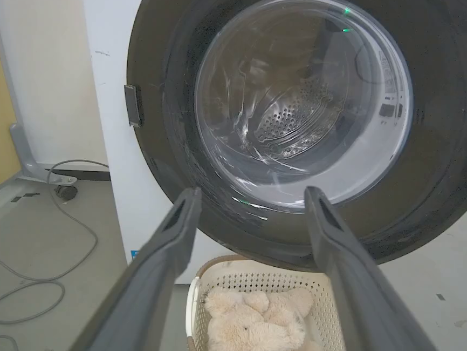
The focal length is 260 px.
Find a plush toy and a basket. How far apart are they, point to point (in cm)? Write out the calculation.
Plush toy: pixel (249, 341), depth: about 43.4 cm
Basket: pixel (237, 273), depth: about 58.3 cm
Offset in the image plane: about 6.9 cm
Depth offset = 58.3 - 43.4 = 14.9 cm
Straight-line distance = sqrt(offset in the image plane^2 + depth offset^2) = sqrt(6.9^2 + 14.9^2) = 16.4 cm
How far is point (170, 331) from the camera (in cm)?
56.4
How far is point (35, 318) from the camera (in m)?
0.56
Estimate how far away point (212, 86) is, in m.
0.44
